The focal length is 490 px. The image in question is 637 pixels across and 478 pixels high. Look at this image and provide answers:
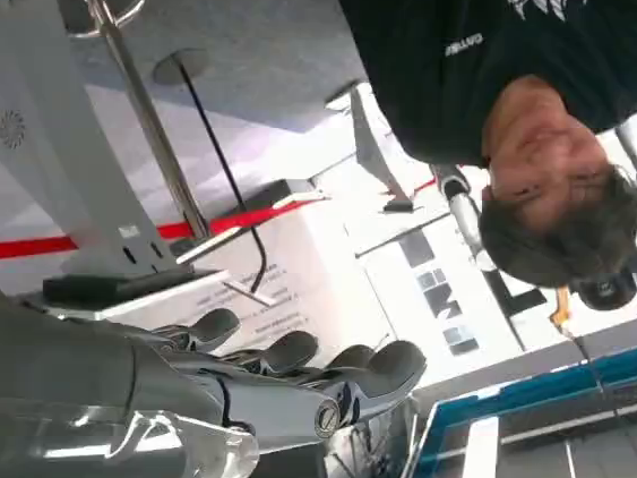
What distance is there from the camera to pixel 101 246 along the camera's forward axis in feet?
3.520

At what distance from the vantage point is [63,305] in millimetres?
992

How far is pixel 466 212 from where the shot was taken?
1.897m

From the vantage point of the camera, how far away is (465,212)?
6.232ft
